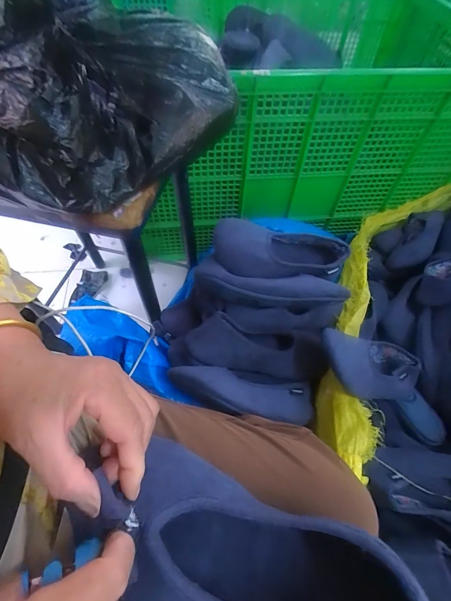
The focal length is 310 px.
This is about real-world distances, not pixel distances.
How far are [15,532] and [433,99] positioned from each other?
3.258ft

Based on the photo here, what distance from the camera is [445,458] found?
50.3 cm

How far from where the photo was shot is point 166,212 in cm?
86.8

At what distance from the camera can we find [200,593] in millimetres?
184

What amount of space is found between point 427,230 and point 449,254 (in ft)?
0.400

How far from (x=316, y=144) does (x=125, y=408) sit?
786 millimetres

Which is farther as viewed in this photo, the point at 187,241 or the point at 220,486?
the point at 187,241

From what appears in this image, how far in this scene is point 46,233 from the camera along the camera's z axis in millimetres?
1037

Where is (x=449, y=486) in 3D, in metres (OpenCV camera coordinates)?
(0.349, 0.289, 0.478)

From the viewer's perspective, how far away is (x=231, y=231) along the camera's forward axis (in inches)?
18.39

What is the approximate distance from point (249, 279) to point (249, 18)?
3.311 feet

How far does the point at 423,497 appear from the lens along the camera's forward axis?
0.477 metres

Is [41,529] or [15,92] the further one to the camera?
[15,92]

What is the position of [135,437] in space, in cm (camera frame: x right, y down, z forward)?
(-5.9, 9.0, 20.2)

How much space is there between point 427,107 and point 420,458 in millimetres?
751

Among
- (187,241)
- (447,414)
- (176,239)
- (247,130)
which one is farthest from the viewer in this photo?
(176,239)

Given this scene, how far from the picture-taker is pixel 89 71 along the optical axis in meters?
0.351

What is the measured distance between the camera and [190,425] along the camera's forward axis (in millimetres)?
292

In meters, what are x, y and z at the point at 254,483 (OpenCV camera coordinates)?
(0.024, 0.150, 0.253)

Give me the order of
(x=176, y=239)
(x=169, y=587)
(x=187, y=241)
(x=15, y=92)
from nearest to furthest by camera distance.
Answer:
(x=169, y=587), (x=15, y=92), (x=187, y=241), (x=176, y=239)

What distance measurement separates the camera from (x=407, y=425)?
1.850 ft

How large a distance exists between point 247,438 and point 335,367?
22.0cm

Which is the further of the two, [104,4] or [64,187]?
[104,4]
